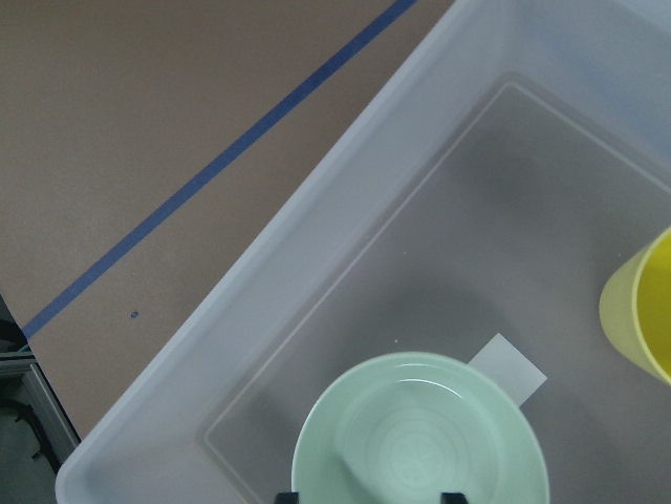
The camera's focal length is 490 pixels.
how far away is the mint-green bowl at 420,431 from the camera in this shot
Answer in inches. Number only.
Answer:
10.3
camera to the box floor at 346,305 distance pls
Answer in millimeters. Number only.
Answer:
293
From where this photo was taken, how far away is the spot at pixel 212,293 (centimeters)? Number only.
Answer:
20.3
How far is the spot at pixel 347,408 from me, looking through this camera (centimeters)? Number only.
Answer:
25.2
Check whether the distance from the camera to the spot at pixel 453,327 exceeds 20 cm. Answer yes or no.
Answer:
yes
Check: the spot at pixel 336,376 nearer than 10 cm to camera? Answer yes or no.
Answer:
no
